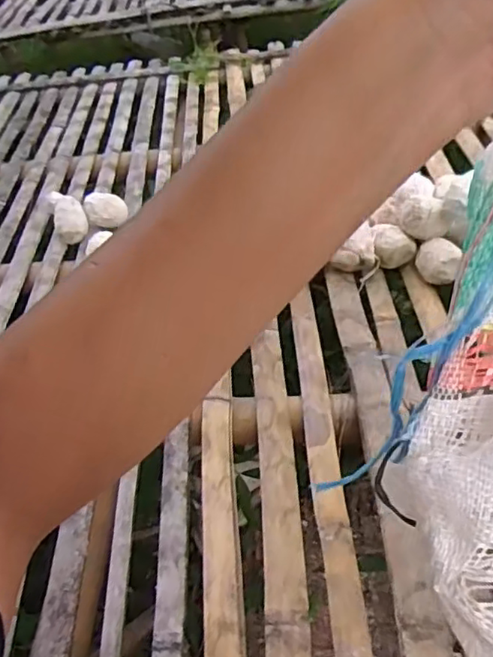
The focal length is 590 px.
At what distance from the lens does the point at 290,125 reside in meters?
0.206

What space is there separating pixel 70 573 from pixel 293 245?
54.8 centimetres

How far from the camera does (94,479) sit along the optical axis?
237mm

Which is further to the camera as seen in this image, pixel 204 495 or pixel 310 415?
pixel 310 415

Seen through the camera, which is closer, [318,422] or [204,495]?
[204,495]

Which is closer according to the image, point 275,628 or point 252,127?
point 252,127

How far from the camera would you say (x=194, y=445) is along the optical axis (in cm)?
77.0

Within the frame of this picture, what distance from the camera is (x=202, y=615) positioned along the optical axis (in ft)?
1.960

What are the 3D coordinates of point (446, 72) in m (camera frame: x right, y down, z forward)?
(0.059, -0.076, 0.195)

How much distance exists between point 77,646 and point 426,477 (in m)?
0.497

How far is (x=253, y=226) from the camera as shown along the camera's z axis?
0.218 m

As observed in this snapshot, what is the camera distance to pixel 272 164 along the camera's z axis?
0.695ft

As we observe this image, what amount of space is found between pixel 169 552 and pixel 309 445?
228mm

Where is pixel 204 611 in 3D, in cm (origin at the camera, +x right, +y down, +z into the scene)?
(-4.4, 29.8, 59.5)

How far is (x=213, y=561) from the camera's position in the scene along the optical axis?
2.074 ft

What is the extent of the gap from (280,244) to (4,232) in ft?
3.454

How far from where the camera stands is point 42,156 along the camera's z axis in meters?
1.373

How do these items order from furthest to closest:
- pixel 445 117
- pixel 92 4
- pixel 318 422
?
pixel 92 4, pixel 318 422, pixel 445 117

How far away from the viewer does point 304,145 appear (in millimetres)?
207

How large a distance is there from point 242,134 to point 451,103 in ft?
0.218

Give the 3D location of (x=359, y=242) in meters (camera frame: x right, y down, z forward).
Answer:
(0.171, -0.130, 0.964)

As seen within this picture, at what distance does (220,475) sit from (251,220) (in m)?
0.538

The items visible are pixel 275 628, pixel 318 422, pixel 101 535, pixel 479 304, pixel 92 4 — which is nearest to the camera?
pixel 479 304
